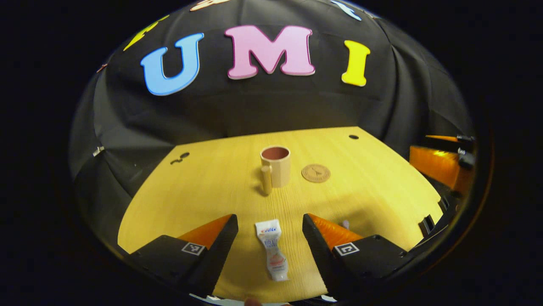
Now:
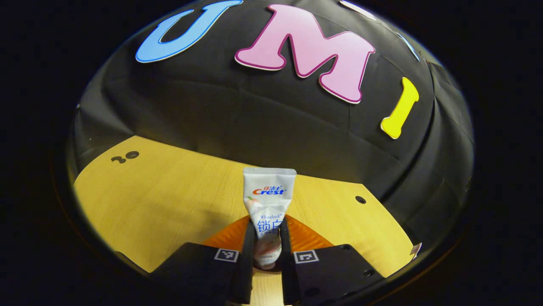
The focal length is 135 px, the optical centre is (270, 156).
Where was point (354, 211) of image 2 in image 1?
[347, 144]
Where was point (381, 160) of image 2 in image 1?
[361, 105]
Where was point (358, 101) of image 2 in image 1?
[313, 71]
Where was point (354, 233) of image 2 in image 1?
[348, 157]
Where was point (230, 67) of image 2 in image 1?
[228, 81]
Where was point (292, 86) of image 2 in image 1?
[267, 79]
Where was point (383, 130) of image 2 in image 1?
[347, 82]
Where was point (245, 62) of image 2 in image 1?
[236, 76]
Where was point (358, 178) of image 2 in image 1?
[351, 122]
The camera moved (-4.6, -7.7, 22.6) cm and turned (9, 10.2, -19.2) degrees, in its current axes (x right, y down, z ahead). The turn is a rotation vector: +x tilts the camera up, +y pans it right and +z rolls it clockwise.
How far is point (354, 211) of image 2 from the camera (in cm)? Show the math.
Same point in image 1: (347, 144)
Lens distortion: too large to triangulate
Depth ≈ 34.9 cm
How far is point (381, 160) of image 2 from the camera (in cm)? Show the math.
Same point in image 1: (361, 105)
Lens distortion: too large to triangulate
Depth ≈ 44.3 cm
